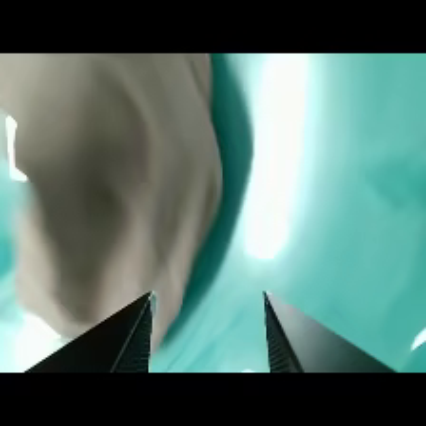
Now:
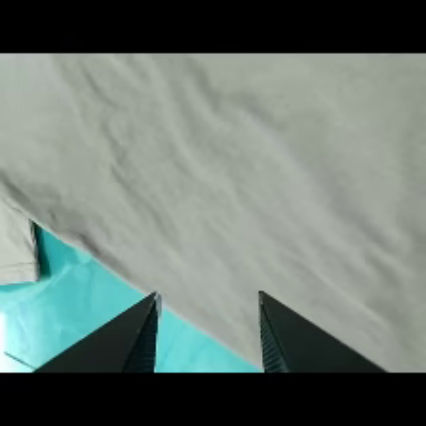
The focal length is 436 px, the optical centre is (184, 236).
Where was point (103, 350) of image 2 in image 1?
on the gripper
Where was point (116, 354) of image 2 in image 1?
on the gripper
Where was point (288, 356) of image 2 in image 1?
on the gripper
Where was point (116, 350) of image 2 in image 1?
on the gripper
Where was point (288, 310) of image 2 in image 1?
on the gripper
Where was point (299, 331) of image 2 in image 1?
on the gripper
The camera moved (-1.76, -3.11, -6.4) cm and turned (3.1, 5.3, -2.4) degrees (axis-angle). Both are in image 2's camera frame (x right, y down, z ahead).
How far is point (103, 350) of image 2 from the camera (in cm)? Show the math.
In image 1: it moves with the camera, so can't triangulate
Depth ≈ 11.5 cm
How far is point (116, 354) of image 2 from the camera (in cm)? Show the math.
In image 1: it moves with the camera, so can't triangulate
Depth ≈ 11.4 cm
